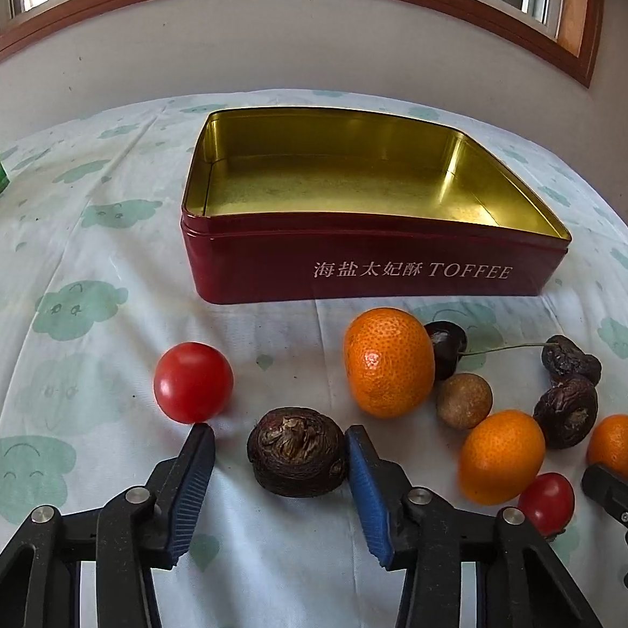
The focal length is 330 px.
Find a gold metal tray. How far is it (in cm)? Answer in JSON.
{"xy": [256, 159], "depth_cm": 25.6}
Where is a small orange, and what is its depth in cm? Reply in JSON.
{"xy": [388, 347], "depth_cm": 10.8}
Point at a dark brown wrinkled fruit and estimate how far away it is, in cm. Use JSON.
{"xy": [295, 448], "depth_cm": 10.6}
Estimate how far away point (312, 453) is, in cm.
10.5
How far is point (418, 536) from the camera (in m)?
0.063
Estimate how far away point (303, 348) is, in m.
0.151
